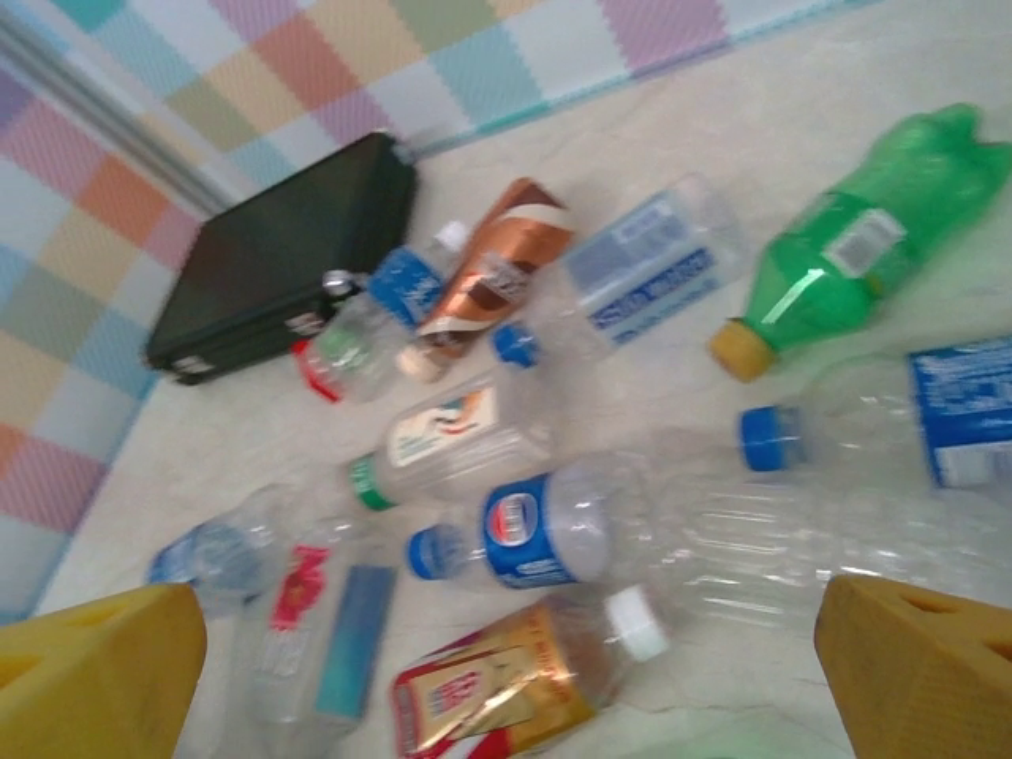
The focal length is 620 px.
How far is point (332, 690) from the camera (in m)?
0.34
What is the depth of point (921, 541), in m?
0.22
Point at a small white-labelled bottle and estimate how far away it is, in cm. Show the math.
Pixel: (672, 252)
Edges: (498, 354), (732, 213)
Size in pixels = √((732 - 498)² + (354 - 213)²) = 273 px
Real size ≈ 15.9 cm
Depth = focal length · real size / size in pixels = 620 · 15.9 / 273 = 36.1 cm
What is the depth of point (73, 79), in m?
0.72
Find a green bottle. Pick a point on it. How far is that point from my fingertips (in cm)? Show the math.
Where the fingertips would meet: at (508, 615), depth ≈ 9.3 cm
Green bottle: at (925, 182), depth ≈ 28.0 cm
Ahead = object depth - fingertip depth = 28.0 - 9.3 = 18.7 cm
Right of the fingertips ≈ 19.3 cm
Down from the fingertips ≈ -12.6 cm
Straight-line distance = √(ahead² + right² + down²) = √(18.7² + 19.3² + (-12.6)²) = 29.7 cm
